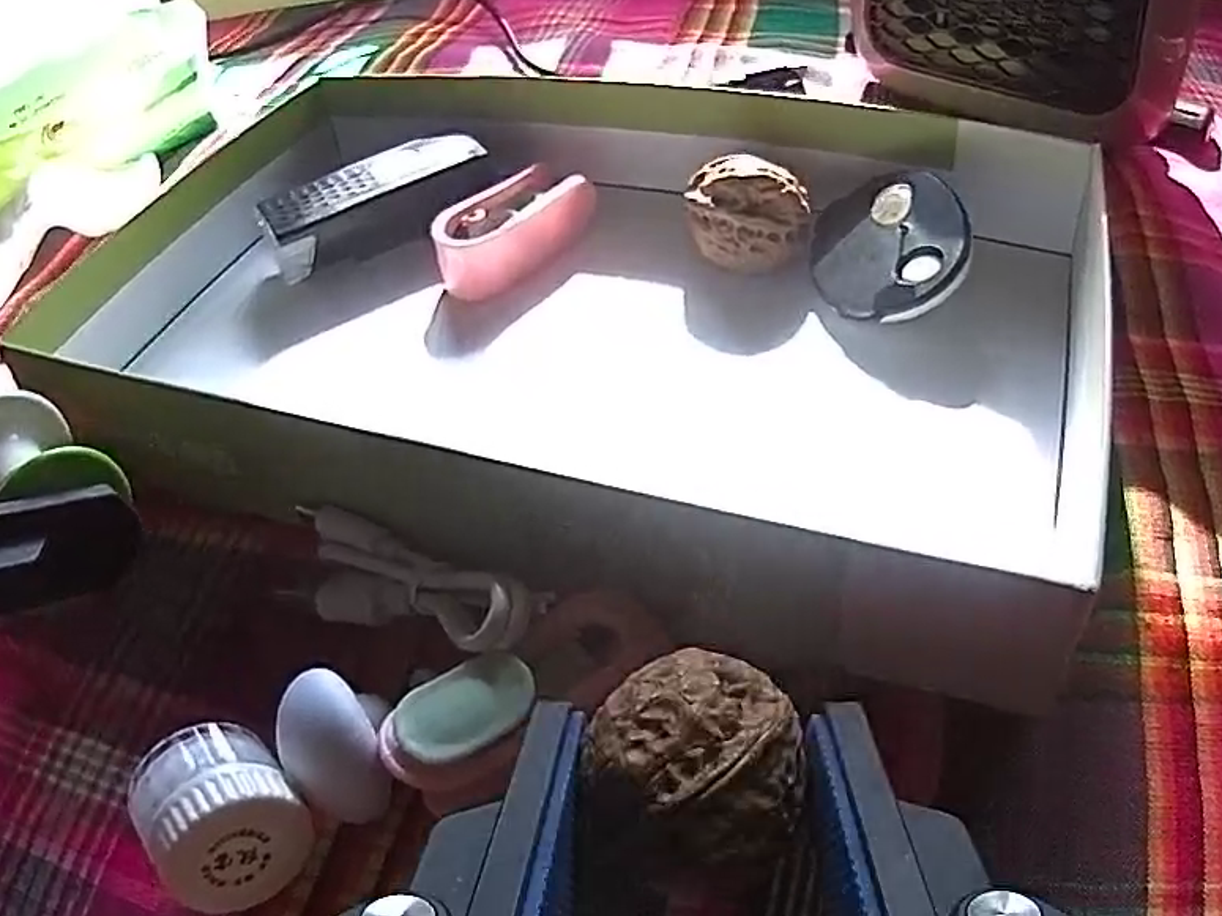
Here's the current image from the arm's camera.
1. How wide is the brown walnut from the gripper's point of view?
2.7 centimeters
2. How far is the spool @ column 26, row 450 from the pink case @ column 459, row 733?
10.2 centimeters
